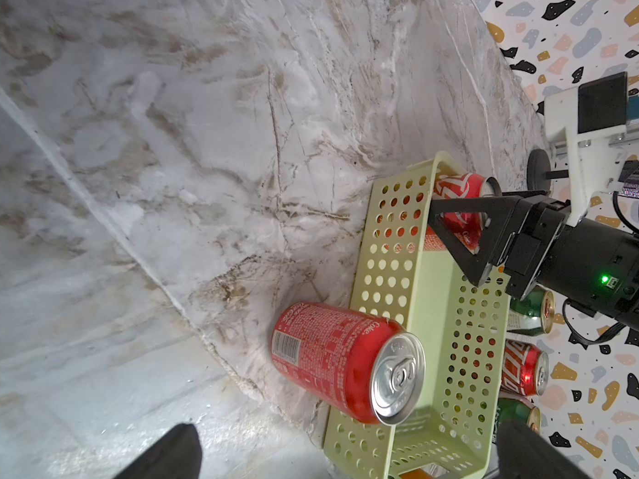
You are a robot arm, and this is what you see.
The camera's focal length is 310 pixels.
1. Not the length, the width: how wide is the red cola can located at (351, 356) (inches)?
2.4
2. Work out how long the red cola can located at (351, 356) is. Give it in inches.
4.7
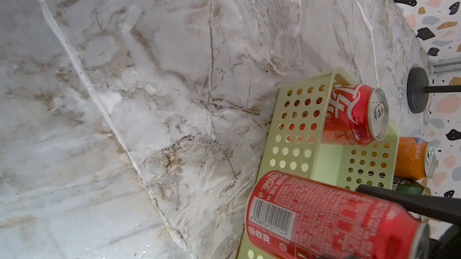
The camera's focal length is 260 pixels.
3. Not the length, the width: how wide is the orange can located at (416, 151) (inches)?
2.4
